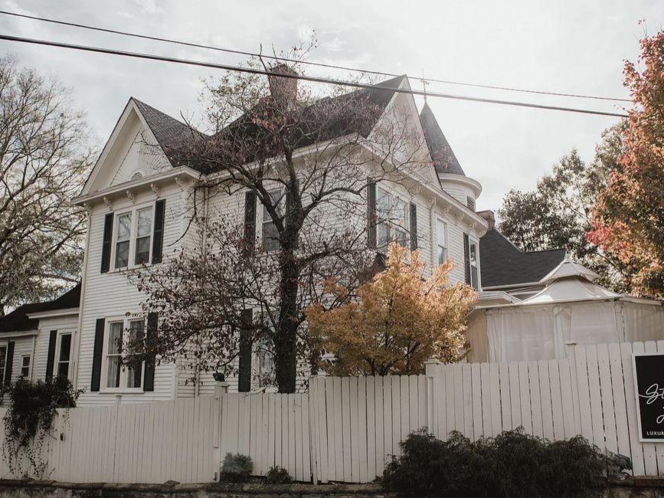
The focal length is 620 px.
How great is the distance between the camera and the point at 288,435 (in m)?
10.4

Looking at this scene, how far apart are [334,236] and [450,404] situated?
13.9 ft

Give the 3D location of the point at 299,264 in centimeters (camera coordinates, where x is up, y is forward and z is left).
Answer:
(-30, 1175, 61)

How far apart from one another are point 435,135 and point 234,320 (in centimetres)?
1624

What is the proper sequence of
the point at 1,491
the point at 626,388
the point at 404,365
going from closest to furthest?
1. the point at 626,388
2. the point at 404,365
3. the point at 1,491

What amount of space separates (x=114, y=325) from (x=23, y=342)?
352 inches

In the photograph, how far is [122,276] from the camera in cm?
1887

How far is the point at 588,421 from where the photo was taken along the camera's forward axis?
28.5 feet

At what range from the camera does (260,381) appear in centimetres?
1388

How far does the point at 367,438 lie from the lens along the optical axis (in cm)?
977

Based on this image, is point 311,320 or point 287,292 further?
point 287,292

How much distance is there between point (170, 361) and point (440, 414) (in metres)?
5.58

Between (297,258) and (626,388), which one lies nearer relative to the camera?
(626,388)

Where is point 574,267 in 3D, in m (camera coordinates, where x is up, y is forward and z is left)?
(-0.45, 15.44, -6.10)

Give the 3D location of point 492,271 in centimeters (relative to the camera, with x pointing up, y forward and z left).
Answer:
(-98, 2688, -698)

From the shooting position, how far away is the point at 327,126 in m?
14.4

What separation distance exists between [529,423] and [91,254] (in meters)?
15.8

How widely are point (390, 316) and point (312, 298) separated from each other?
2.38 meters

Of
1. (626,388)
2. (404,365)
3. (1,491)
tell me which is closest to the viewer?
(626,388)

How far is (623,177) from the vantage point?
12816 millimetres

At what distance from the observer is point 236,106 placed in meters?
13.6

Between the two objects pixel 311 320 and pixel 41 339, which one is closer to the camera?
pixel 311 320

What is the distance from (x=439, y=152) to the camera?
897 inches
